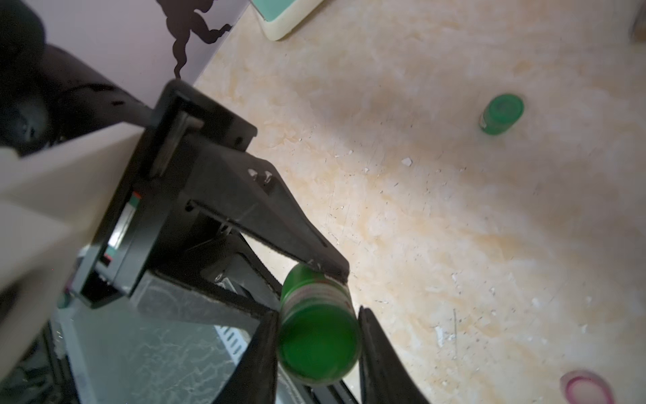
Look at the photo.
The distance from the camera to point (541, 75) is 270 mm.
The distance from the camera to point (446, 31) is 317 mm.
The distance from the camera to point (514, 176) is 266 mm.
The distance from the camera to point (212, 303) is 95 mm.
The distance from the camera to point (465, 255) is 273 mm.
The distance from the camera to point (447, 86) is 306 mm.
